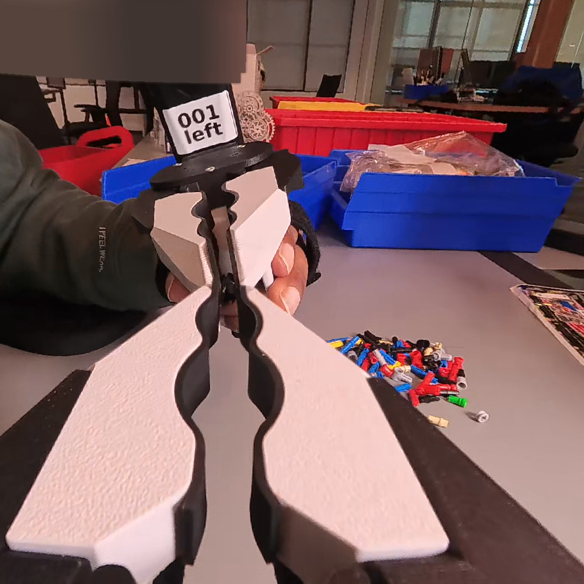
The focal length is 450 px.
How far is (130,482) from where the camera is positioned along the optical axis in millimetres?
67

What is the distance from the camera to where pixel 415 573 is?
0.060 metres

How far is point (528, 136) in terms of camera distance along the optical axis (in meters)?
3.484

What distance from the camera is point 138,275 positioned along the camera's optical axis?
347mm

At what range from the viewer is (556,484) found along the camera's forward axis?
0.279 meters

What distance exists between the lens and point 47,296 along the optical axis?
1.280 feet

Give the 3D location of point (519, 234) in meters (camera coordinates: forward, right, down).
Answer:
(0.673, 0.297, -0.071)

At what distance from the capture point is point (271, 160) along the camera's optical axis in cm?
25.1

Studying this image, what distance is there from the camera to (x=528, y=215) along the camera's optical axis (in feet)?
2.158

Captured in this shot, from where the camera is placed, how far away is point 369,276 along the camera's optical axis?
56.2cm
